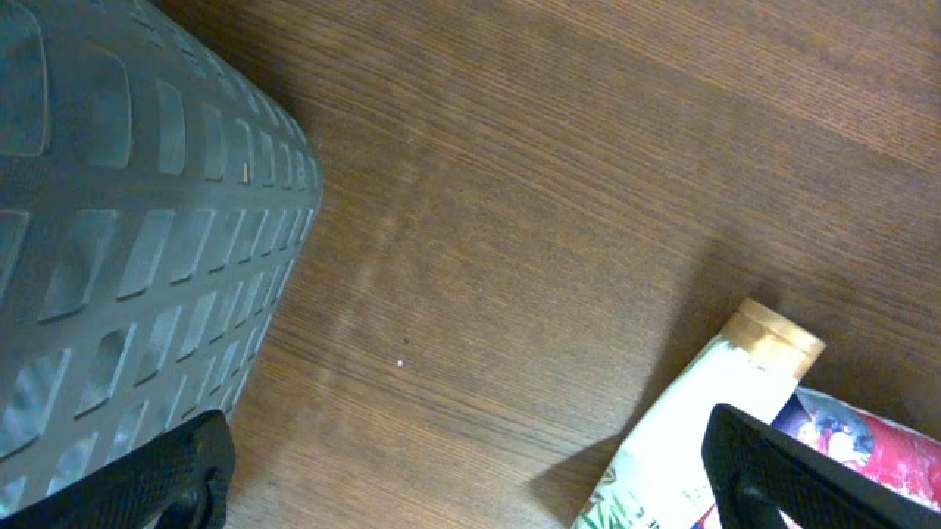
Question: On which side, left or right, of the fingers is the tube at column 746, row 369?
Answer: Right.

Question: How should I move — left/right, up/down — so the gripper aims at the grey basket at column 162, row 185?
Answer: Left by 8.1cm, up by 3.6cm.

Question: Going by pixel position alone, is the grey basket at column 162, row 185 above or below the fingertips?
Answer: Above.

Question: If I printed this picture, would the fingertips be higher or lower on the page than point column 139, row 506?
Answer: Higher.

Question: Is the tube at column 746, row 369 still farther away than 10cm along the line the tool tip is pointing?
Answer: Yes.

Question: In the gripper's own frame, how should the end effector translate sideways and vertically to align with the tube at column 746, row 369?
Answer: Right by 15.6cm, down by 9.9cm.

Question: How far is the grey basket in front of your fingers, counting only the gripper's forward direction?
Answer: ~5.0cm.

